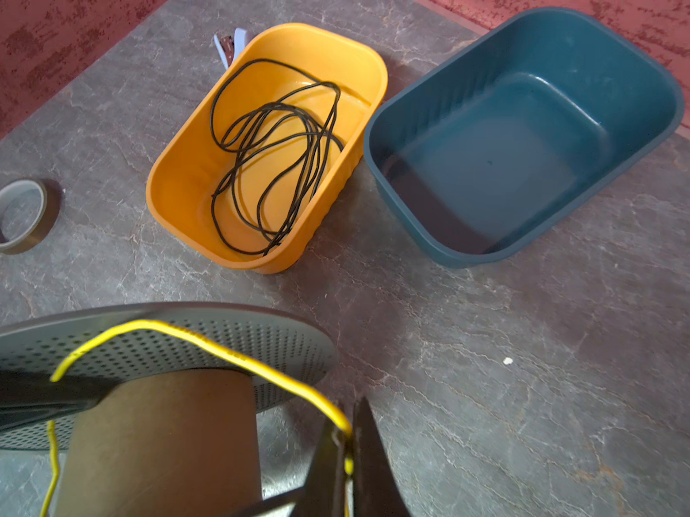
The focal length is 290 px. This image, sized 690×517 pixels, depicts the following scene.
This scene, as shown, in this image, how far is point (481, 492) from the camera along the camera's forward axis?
23.3 cm

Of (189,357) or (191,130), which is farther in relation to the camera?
(191,130)

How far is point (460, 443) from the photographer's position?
0.24 metres

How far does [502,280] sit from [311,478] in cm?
26.0

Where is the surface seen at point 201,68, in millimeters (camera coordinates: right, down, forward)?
(-202, -251, 402)

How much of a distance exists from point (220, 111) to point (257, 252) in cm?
15.0

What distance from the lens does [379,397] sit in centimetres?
26.0

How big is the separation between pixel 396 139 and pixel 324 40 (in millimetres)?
127

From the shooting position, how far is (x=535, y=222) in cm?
28.0

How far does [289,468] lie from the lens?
253mm

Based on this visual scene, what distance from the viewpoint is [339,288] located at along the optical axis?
0.29 meters

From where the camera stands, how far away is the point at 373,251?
0.973 ft

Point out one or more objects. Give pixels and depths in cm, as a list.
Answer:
- blue bin (428, 89): 27.5 cm
- orange bin (185, 179): 30.6 cm
- flange (233, 328): 12.9 cm
- tape roll (16, 214): 37.0 cm

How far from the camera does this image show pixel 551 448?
0.770 feet

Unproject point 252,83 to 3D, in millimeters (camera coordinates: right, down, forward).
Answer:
(-106, -186, 326)

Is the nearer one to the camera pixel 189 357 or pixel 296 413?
pixel 189 357

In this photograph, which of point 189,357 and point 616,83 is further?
point 616,83

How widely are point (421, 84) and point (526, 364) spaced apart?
251 mm
